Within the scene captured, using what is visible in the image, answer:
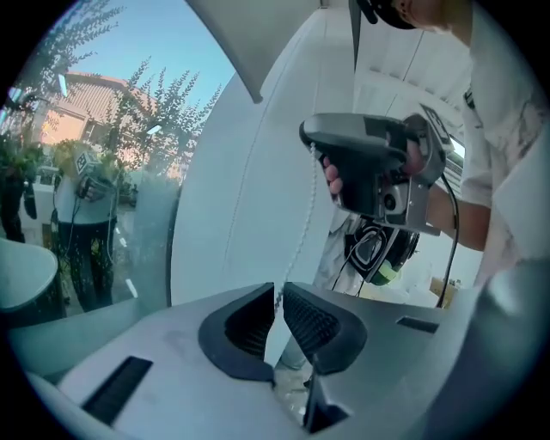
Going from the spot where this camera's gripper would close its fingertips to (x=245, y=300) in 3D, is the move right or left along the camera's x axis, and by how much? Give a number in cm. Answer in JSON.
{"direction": "left", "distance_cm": 2.7}

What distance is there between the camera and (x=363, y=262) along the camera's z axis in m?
0.500

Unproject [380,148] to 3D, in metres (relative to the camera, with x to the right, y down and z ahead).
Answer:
(0.091, -0.062, 0.087)

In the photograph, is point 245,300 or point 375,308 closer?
point 375,308

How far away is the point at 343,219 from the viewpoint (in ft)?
1.771

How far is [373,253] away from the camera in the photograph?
475 mm

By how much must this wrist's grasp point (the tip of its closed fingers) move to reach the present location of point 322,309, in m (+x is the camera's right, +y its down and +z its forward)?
(0.017, -0.005, -0.051)

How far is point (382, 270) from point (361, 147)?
60.3 cm

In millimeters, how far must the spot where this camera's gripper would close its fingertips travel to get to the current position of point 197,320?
78

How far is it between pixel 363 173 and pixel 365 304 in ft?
0.392

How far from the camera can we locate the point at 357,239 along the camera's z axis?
52.8 centimetres

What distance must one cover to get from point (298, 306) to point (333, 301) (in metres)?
0.026

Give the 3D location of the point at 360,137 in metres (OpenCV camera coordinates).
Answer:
(0.072, -0.070, 0.088)

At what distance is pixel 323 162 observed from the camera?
134 mm

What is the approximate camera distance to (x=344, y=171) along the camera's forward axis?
0.125 meters

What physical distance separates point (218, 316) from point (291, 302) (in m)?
0.054

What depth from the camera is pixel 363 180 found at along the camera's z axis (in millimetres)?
119

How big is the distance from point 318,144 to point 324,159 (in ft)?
0.071

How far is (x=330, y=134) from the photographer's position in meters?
0.098

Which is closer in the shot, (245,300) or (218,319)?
(218,319)

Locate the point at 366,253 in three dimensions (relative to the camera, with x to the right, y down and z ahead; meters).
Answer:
(0.397, 0.147, 0.495)

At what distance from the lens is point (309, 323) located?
67 millimetres

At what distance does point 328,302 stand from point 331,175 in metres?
0.122
